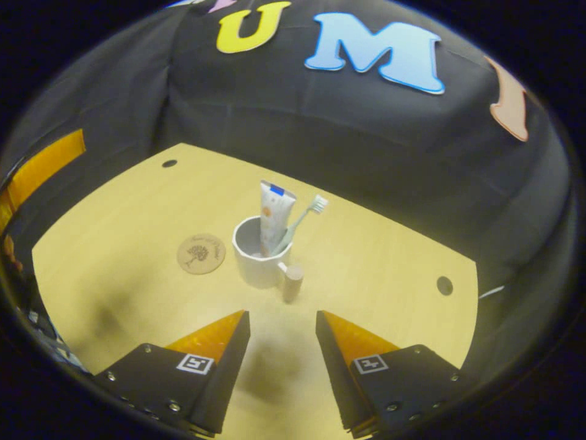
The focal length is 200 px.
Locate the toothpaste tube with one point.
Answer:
(273,214)

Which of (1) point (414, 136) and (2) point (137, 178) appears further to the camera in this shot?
(2) point (137, 178)

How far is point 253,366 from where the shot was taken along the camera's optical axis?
0.630 ft

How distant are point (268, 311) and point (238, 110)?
59.1 cm

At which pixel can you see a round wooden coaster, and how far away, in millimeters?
(201, 253), 328 millimeters

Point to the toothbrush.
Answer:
(319, 205)

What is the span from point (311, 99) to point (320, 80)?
6.3 cm

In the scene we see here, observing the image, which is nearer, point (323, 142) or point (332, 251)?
point (332, 251)

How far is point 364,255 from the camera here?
34.8 centimetres

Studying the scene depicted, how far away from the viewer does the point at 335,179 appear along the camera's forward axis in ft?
1.626

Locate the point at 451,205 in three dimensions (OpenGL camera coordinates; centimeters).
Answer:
(38.8, 4.5, -35.8)

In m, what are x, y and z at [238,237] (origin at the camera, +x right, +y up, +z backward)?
(-0.077, -0.028, -0.268)

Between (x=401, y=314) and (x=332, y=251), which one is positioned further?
(x=332, y=251)

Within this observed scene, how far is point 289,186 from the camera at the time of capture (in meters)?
0.486

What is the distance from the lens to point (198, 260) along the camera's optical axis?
0.318m

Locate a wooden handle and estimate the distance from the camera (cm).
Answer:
(292, 282), 20.6 cm

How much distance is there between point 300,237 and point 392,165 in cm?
28.4

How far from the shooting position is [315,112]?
1.334 ft

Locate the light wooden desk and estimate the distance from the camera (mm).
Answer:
[383, 293], 283 mm

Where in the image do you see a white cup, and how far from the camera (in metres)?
(254, 263), 0.231 metres

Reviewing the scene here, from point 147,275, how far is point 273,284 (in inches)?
9.19

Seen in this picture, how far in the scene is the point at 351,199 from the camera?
0.505m

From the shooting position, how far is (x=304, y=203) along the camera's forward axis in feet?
1.453
